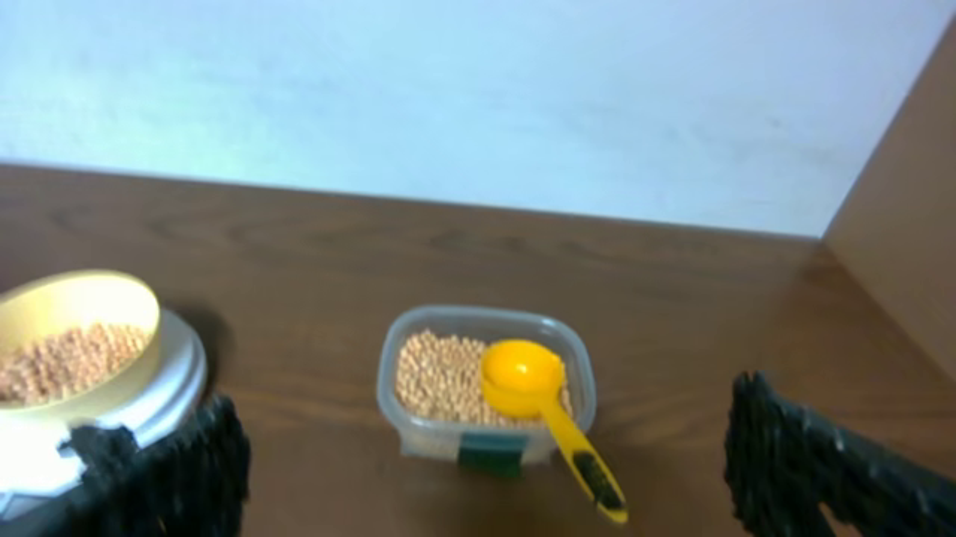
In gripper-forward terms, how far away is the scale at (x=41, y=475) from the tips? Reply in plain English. Ignoring sideways offset, the scale is ahead of the fingertips along the gripper's axis by 15.5 cm.
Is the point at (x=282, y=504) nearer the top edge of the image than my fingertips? No.
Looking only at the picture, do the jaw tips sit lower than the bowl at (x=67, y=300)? Yes.
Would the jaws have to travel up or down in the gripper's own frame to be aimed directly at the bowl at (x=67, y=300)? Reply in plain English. In the gripper frame, the vertical direction toward the bowl at (x=67, y=300) is down.
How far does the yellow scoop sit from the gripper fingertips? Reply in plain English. The gap between the jaw tips and the yellow scoop is about 29.2 cm.
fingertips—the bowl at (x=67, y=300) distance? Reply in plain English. The straight-line distance between the gripper tips and the bowl at (x=67, y=300) is 41.2 cm.
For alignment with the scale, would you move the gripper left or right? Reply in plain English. Relative to my fingers, the scale is on my left.
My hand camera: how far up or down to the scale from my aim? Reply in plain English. The up/down offset of the scale from the tool axis, in the end effector's frame, is 18.4 cm down.
